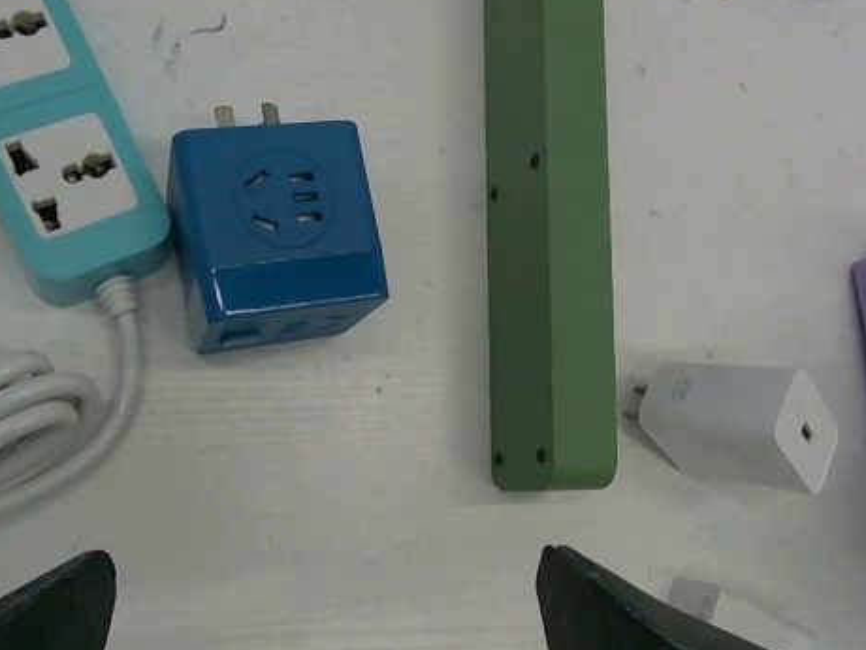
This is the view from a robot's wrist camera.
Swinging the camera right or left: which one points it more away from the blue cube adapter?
right

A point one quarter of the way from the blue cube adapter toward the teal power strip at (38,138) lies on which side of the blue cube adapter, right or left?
left

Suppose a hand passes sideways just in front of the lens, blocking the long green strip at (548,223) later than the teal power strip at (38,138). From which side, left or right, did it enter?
left

